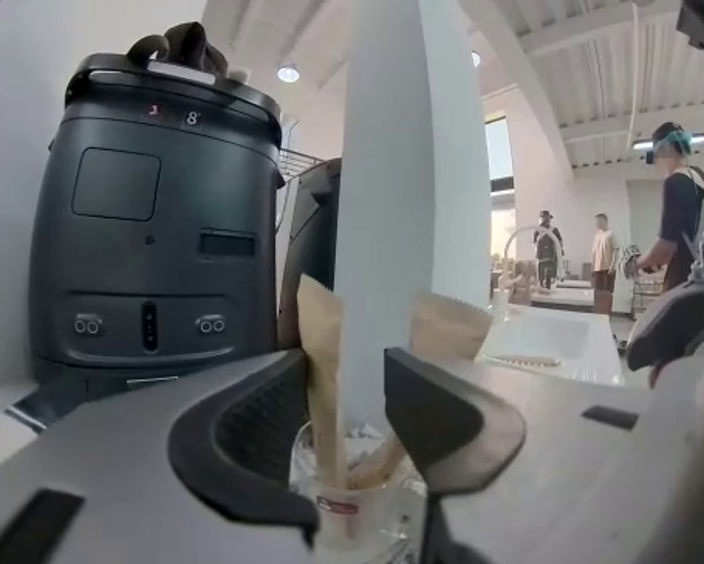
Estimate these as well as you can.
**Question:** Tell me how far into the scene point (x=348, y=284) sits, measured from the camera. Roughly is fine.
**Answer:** It's 45 centimeters away.

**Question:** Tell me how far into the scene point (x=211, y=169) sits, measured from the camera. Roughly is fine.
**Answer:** It's 38 centimeters away.

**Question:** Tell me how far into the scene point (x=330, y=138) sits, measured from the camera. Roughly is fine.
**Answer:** It's 552 centimeters away.

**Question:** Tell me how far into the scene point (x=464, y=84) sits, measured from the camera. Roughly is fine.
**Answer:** It's 32 centimeters away.

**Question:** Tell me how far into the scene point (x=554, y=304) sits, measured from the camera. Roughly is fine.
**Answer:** It's 122 centimeters away.

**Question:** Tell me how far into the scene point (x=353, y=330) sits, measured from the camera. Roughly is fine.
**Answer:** It's 44 centimeters away.

